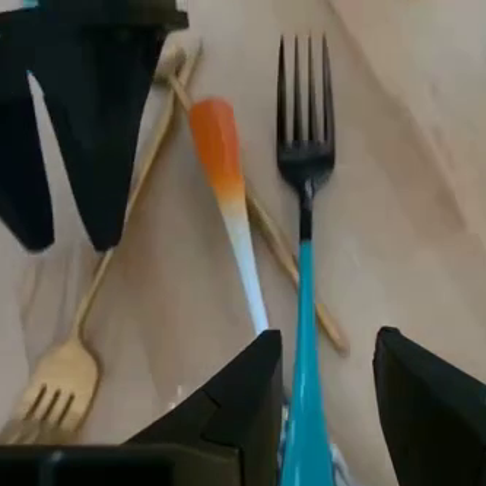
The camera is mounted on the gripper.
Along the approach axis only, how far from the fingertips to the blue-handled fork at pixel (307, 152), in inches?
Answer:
4.7 in
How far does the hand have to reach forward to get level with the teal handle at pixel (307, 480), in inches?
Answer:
1.1 in
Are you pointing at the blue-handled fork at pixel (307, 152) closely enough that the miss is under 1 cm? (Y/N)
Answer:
N
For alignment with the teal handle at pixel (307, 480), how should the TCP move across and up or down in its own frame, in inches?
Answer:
0.2 in to the left / 2.7 in down
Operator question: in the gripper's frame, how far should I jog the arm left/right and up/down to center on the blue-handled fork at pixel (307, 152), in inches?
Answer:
0.1 in to the left / 1.1 in up
